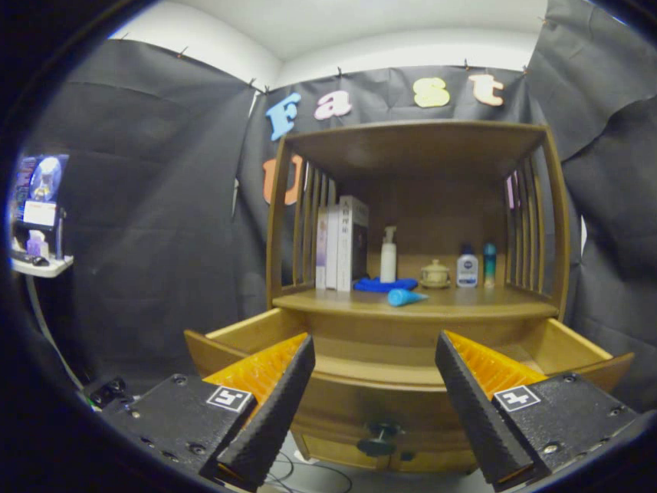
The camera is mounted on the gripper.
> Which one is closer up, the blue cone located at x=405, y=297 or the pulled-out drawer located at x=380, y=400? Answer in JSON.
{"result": "pulled-out drawer"}
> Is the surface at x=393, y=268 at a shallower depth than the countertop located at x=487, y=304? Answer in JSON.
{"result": false}
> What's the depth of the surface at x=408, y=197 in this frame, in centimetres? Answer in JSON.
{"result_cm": 70.7}
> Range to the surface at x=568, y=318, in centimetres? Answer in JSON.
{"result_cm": 59.0}
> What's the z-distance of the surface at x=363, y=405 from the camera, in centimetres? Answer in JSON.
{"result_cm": 18.0}
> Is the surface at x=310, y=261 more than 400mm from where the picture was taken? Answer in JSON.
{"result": true}
